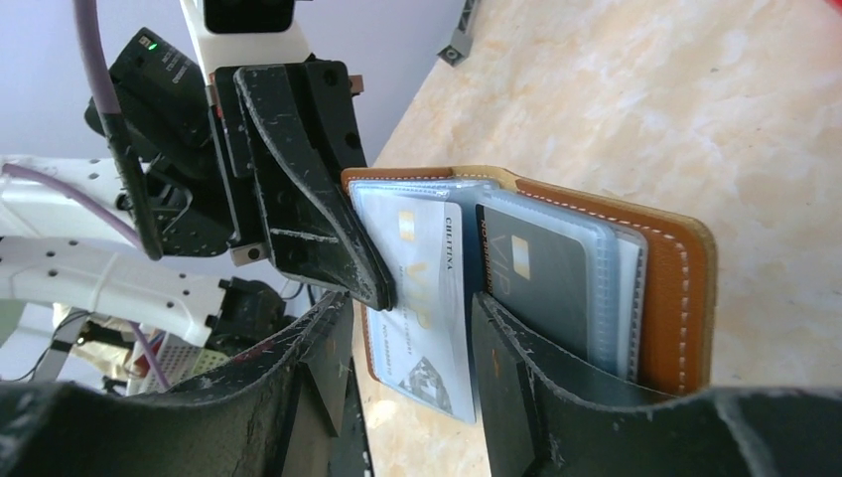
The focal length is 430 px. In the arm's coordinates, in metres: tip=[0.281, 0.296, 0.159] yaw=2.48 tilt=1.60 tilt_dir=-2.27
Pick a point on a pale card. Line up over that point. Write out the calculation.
Pale card: at (416, 258)
Where the gripper would land: (438, 313)
Offset right in the image ~ 0.003 m
Offset up in the image ~ 0.017 m
Image right, in the arm's axes = (cos(yaw), sin(yaw)) = (cos(2.48), sin(2.48)) = (-0.789, 0.614)
Image up, in the arm's axes = (-sin(yaw), cos(yaw)) = (-0.614, -0.789)
Move = offset right * image right + offset up * image up = 0.003 * (-0.789, 0.614) + 0.017 * (-0.614, -0.789) = (-0.013, -0.012) m
New position = tip + move = (0.281, 0.296) + (-0.013, -0.012) = (0.268, 0.284) m
Length of the move = sqrt((-0.013)**2 + (-0.012)**2) = 0.018 m
Lined up already (within 0.02 m)? 0.018 < 0.02, so yes
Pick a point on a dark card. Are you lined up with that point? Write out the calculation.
Dark card: at (540, 278)
Where the gripper would land: (438, 313)
Offset right in the image ~ 0.049 m
Offset up in the image ~ -0.018 m (as if seen from straight overhead; perspective puts the point's pixel above the landing spot)
Image right, in the arm's axes = (cos(yaw), sin(yaw)) = (cos(2.48), sin(2.48)) = (-0.789, 0.614)
Image up, in the arm's axes = (-sin(yaw), cos(yaw)) = (-0.614, -0.789)
Move = offset right * image right + offset up * image up = 0.049 * (-0.789, 0.614) + (-0.018) * (-0.614, -0.789) = (-0.028, 0.044) m
New position = tip + move = (0.281, 0.296) + (-0.028, 0.044) = (0.253, 0.340) m
Length of the move = sqrt((-0.028)**2 + 0.044**2) = 0.052 m
Lined up (within 0.02 m)? 0.052 >= 0.02, so no
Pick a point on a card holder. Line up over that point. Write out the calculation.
Card holder: at (666, 288)
Where the gripper would land: (438, 313)
Offset right in the image ~ 0.075 m
Offset up in the image ~ -0.036 m (as if seen from straight overhead; perspective puts the point's pixel above the landing spot)
Image right, in the arm's axes = (cos(yaw), sin(yaw)) = (cos(2.48), sin(2.48)) = (-0.789, 0.614)
Image up, in the arm's axes = (-sin(yaw), cos(yaw)) = (-0.614, -0.789)
Move = offset right * image right + offset up * image up = 0.075 * (-0.789, 0.614) + (-0.036) * (-0.614, -0.789) = (-0.037, 0.074) m
New position = tip + move = (0.281, 0.296) + (-0.037, 0.074) = (0.244, 0.370) m
Length of the move = sqrt((-0.037)**2 + 0.074**2) = 0.083 m
Lined up already (within 0.02 m)? 0.083 >= 0.02, so no
